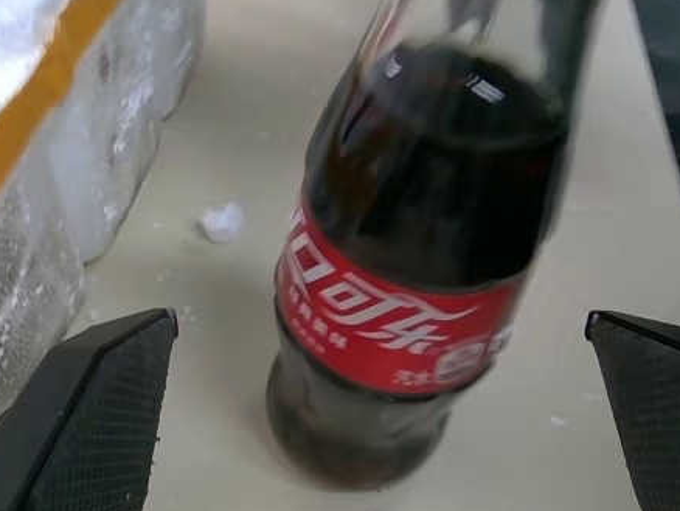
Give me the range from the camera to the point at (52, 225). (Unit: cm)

17.7 centimetres from the camera.

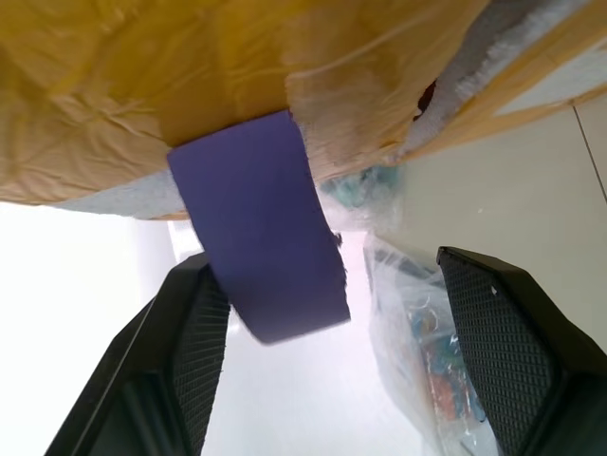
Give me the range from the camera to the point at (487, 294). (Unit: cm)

8.0 centimetres from the camera.

